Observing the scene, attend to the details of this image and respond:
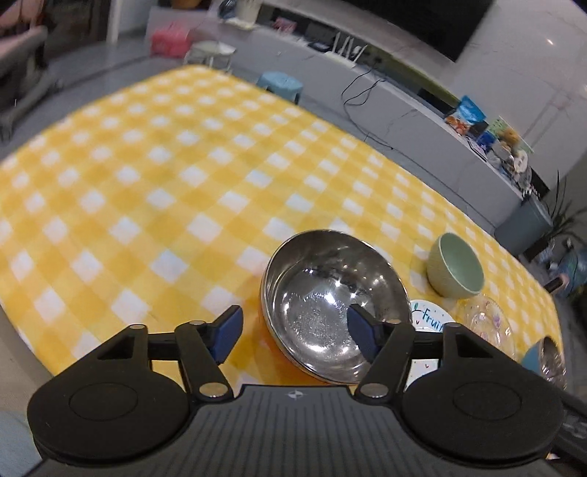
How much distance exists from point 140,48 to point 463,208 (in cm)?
257.9

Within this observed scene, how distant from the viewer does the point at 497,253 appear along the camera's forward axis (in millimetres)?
487

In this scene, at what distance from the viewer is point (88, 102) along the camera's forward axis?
0.96 meters

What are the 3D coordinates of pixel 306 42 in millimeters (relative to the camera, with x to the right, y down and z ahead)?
(75, -1293, 1404)

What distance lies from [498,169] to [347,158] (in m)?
1.56

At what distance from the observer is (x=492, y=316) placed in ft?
1.14

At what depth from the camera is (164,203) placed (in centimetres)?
27.2

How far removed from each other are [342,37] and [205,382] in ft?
6.22

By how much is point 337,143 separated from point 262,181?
205 millimetres

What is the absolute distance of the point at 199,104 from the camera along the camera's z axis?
409 millimetres

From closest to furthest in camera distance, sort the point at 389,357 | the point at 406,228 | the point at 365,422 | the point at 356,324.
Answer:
1. the point at 365,422
2. the point at 389,357
3. the point at 356,324
4. the point at 406,228

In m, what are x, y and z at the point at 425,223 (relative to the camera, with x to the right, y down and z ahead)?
(0.221, -0.036, 0.426)

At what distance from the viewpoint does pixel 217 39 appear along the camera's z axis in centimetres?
142.4

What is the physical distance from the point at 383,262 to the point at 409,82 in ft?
5.71

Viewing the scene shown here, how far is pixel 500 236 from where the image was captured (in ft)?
4.65

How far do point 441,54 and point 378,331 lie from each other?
72.50 inches

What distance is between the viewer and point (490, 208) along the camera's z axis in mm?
1463

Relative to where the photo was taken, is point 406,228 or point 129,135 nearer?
point 129,135

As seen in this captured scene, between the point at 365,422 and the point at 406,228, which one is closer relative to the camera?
the point at 365,422

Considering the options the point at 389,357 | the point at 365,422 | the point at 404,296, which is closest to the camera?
the point at 365,422

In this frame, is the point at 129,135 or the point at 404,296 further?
the point at 129,135

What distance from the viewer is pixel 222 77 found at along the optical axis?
50.1 cm

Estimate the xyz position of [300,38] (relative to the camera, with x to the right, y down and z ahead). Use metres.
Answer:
(0.039, -1.356, 1.433)
